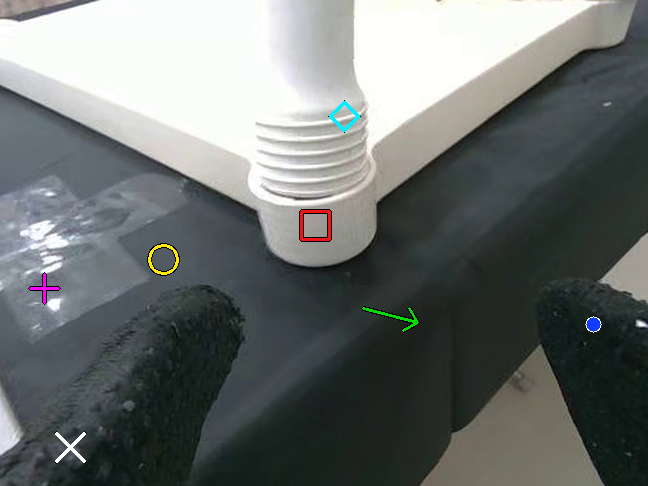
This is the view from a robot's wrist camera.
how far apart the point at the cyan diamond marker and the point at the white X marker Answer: 16.1 cm.
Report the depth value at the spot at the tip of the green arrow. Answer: 21.2 cm.
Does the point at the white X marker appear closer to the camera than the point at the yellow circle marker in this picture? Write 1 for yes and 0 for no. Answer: 1
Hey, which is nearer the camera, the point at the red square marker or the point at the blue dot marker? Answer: The point at the blue dot marker.
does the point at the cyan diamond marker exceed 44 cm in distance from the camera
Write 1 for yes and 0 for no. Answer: 0
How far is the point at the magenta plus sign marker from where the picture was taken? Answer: 24.5 cm.
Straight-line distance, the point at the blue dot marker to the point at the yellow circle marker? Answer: 20.9 cm.
